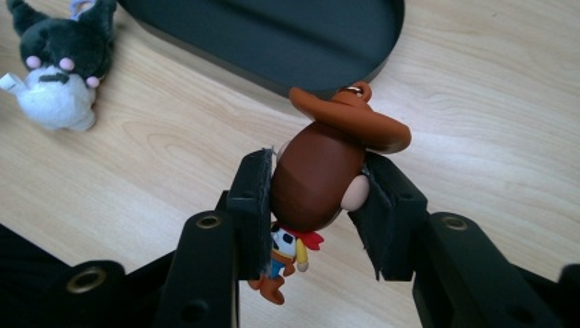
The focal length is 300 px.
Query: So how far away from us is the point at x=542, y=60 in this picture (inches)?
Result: It's 10.5 inches away.
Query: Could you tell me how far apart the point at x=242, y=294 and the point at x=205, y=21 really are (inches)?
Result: Looks like 10.4 inches.
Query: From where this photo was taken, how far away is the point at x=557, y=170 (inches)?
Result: Close to 9.9 inches.
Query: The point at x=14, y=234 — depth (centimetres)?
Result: 28.4 centimetres or so.
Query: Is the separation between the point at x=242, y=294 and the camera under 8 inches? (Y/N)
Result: N
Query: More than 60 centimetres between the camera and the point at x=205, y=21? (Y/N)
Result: N
